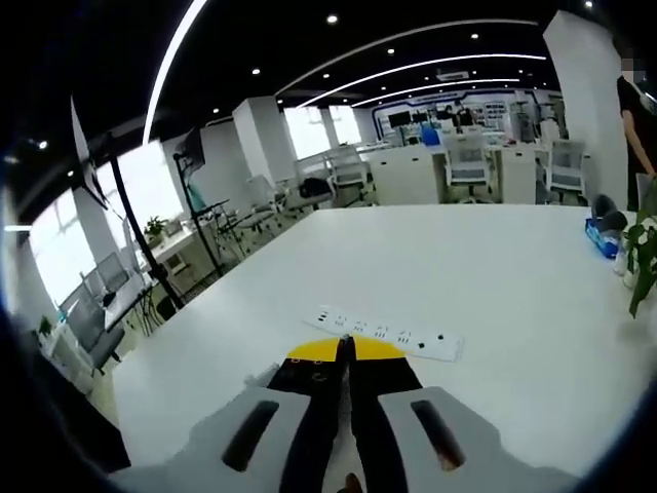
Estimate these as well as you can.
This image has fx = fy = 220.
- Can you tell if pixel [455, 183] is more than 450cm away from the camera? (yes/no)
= No
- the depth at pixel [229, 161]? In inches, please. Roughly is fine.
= 172
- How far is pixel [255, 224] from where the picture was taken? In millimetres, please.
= 2849
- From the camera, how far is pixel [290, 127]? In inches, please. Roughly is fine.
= 200
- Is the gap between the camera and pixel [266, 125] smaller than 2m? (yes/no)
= No
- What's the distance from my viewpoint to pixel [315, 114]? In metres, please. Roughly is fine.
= 5.69
